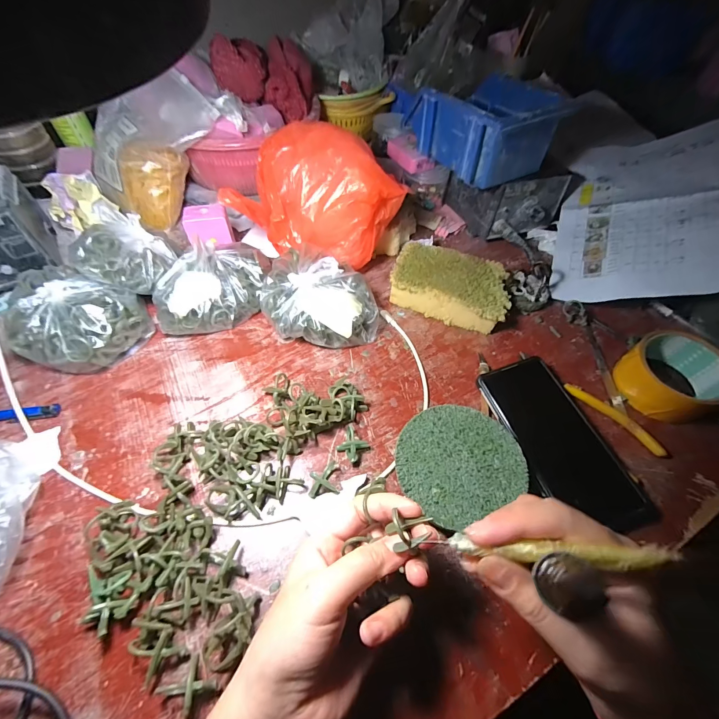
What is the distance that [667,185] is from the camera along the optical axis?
1.511 ft

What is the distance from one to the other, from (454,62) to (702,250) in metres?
0.443

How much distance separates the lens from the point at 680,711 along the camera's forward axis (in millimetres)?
159

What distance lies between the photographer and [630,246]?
0.438 meters

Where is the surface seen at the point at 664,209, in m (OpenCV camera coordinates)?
(0.388, -0.189, 0.441)

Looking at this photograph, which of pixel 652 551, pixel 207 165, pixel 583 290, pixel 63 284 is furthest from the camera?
pixel 207 165

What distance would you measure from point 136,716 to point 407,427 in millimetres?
266

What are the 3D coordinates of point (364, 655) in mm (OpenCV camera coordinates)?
(3, 172, 189)

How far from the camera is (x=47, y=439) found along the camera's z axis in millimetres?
304

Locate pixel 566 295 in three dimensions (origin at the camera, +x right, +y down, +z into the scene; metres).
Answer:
(0.268, -0.081, 0.442)

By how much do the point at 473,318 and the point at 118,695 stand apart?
434mm

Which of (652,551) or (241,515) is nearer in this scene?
(652,551)

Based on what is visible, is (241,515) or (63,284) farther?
(63,284)

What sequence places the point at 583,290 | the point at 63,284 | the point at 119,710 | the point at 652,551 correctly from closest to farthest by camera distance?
the point at 652,551, the point at 119,710, the point at 63,284, the point at 583,290

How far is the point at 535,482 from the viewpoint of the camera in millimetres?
298

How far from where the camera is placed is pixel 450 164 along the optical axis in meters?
0.473

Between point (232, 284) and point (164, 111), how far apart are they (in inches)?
10.20

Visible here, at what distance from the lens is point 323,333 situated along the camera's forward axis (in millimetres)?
362

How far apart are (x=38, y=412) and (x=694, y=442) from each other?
2.103 ft

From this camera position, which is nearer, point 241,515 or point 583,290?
point 241,515

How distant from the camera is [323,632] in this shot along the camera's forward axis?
16.4 cm

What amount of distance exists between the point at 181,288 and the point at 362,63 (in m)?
0.545

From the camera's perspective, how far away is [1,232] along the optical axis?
0.363 meters
